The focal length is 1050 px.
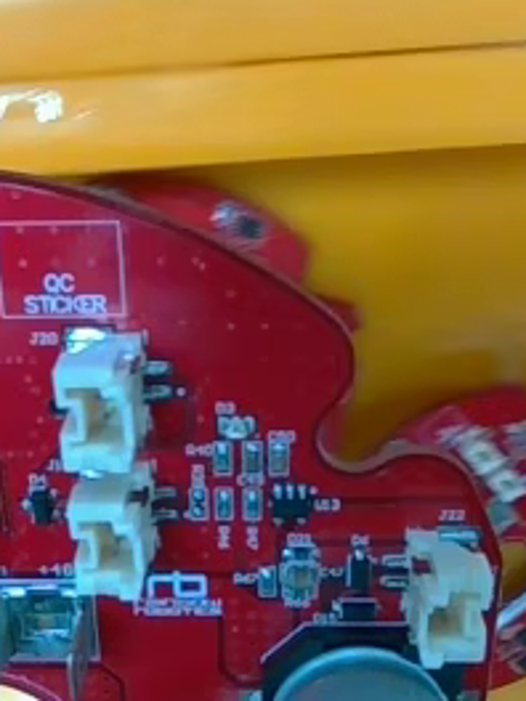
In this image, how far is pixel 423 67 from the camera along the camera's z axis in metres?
0.174

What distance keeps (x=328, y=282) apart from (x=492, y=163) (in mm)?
45

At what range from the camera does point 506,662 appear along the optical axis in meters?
0.266

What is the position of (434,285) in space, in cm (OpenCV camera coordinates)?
(4.0, -1.5, 24.7)

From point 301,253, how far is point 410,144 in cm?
5.6

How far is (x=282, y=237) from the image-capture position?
225mm

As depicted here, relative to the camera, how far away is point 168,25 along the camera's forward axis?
0.166 m

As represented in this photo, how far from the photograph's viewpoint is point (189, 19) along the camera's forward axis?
166mm

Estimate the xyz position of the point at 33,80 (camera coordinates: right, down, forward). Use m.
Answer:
(-0.036, -0.042, 0.167)

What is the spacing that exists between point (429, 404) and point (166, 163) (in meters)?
0.108

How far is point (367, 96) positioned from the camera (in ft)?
0.571

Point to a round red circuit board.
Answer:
(9, 537)

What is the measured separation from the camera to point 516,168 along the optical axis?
24.2 centimetres

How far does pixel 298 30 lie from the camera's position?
169 millimetres
